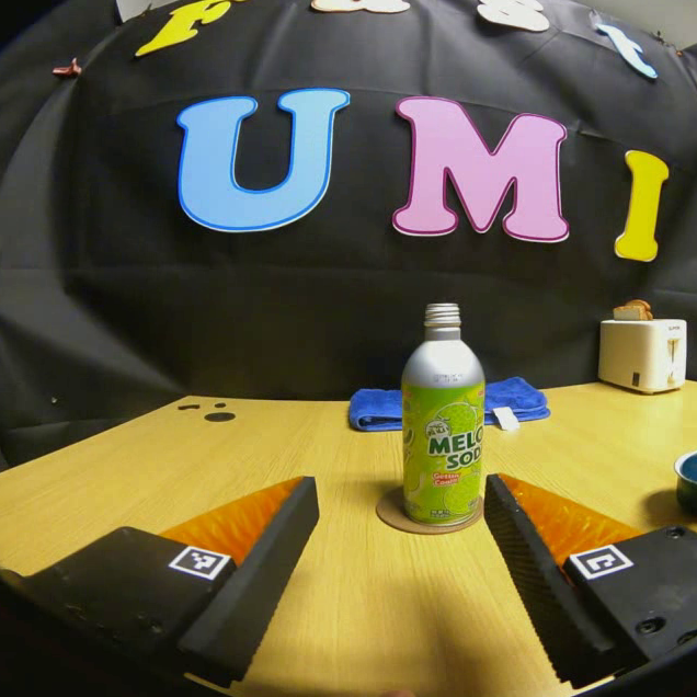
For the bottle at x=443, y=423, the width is 5.4 cm.
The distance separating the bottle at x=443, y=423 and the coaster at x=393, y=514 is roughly 11.1 cm.
